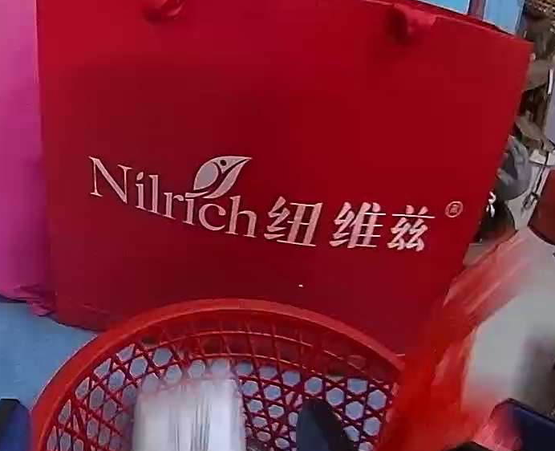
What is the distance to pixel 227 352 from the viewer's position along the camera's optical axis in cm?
30.1

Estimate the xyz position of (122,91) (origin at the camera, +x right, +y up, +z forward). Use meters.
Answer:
(-0.095, 0.087, 0.295)

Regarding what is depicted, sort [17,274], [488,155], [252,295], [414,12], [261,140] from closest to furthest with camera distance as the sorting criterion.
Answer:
1. [414,12]
2. [261,140]
3. [488,155]
4. [252,295]
5. [17,274]

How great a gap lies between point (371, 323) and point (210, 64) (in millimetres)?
242

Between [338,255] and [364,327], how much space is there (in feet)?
0.272

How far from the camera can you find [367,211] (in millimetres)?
335

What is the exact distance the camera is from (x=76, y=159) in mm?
334

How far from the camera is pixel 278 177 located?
12.25 inches

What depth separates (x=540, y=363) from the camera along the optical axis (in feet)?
3.843

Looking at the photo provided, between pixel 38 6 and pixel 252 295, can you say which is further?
pixel 252 295

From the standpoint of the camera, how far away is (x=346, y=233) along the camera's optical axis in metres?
0.342

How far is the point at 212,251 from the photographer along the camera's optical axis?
1.142ft

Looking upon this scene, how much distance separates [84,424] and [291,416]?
15.0 cm

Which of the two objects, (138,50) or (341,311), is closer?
(138,50)

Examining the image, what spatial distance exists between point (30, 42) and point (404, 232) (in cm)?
37.1

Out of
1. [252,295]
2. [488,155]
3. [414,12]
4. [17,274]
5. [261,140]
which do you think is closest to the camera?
[414,12]

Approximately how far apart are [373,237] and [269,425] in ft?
0.493

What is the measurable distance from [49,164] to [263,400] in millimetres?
235

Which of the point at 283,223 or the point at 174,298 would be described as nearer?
the point at 283,223

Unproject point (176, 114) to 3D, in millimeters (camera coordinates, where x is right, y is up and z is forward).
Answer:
(-60, 69, 295)

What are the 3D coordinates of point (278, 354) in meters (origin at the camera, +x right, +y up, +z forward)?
(0.002, -0.081, 0.306)

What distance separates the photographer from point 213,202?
1.068ft

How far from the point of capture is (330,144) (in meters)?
0.302
